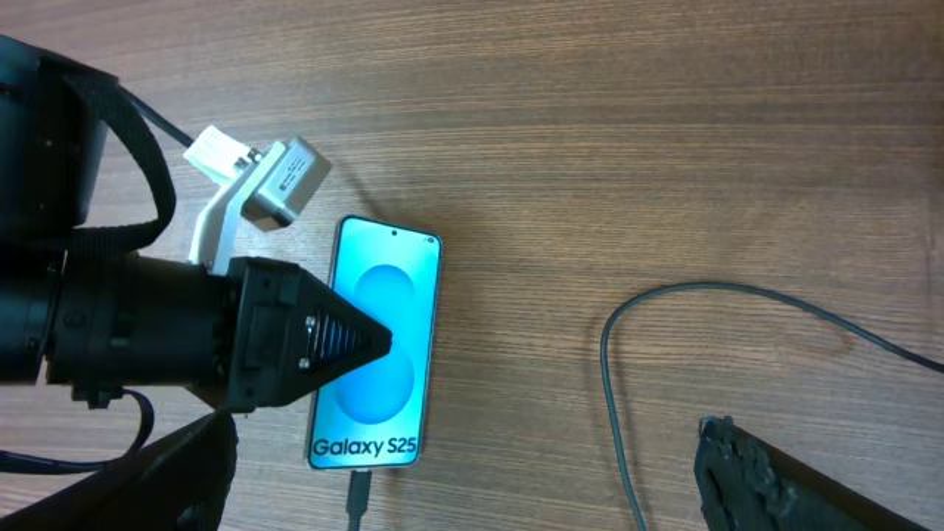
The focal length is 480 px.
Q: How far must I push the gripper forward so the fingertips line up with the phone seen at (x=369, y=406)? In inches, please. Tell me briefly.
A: Approximately 5.9in.
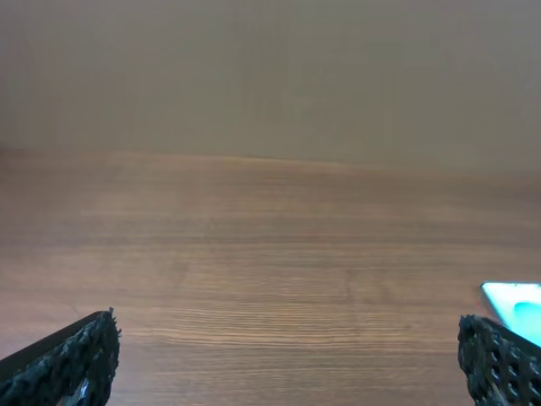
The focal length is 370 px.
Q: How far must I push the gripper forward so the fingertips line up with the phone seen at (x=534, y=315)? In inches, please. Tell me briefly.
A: Approximately 7.4in.
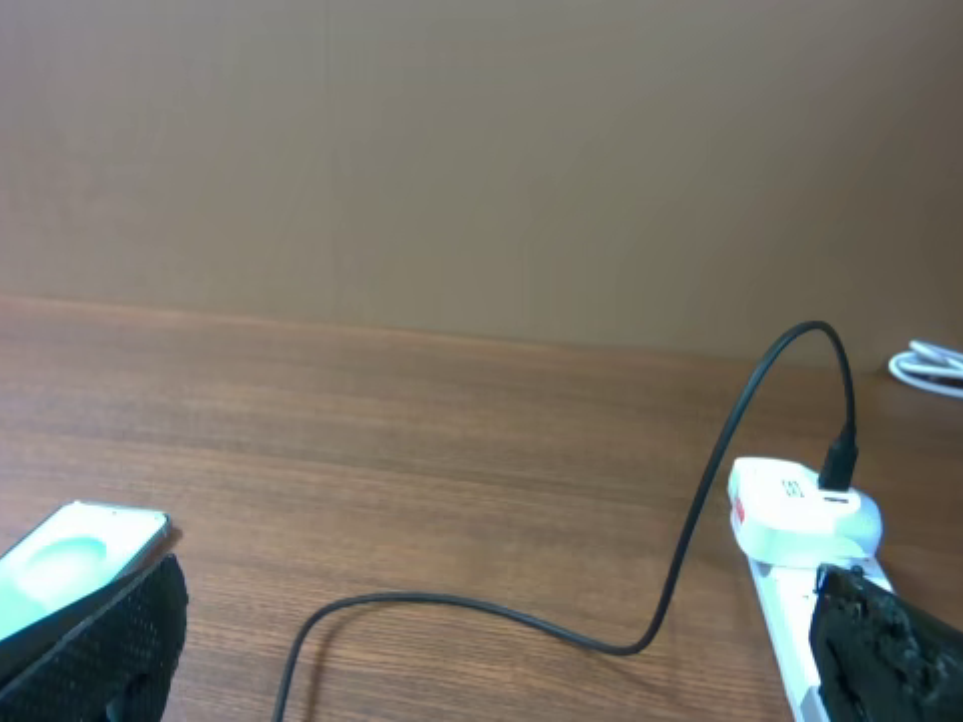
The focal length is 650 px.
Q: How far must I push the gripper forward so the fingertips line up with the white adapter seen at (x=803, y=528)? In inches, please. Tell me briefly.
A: Approximately 7.6in.
